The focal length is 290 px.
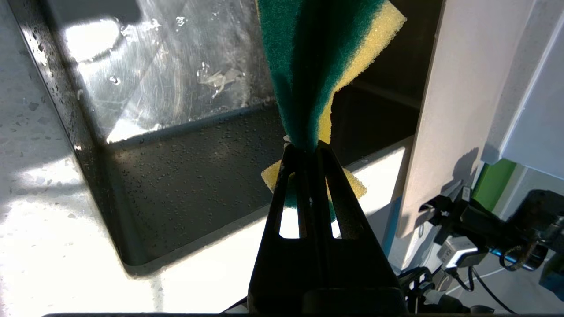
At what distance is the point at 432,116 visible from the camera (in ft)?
1.265

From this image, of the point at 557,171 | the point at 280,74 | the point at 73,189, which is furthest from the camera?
the point at 557,171

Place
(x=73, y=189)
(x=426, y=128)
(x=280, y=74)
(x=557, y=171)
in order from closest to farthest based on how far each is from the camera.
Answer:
1. (x=280, y=74)
2. (x=73, y=189)
3. (x=426, y=128)
4. (x=557, y=171)

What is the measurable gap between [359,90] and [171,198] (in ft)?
1.509

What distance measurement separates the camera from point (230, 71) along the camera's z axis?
42.2 cm

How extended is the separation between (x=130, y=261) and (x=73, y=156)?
105 mm

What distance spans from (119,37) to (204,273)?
27.8 centimetres

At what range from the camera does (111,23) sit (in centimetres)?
31.5

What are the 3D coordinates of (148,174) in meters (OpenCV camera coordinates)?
(-0.154, 0.012, 0.330)

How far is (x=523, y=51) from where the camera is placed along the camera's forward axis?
0.515 m

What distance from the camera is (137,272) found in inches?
8.61

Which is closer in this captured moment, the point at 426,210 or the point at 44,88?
the point at 44,88

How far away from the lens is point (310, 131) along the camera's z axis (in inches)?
4.50

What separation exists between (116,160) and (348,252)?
1.150 ft

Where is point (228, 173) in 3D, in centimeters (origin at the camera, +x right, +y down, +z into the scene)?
(-6.2, 1.2, 33.8)

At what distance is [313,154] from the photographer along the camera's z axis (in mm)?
117

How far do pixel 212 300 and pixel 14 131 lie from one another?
21.1 centimetres

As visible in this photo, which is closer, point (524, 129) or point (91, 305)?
point (91, 305)

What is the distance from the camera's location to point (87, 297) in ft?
0.632

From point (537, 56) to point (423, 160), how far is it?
32.4 centimetres

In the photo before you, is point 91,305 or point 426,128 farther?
point 426,128

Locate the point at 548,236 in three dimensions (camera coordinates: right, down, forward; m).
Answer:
(0.398, 0.109, 0.422)

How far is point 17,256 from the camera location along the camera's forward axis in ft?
0.516
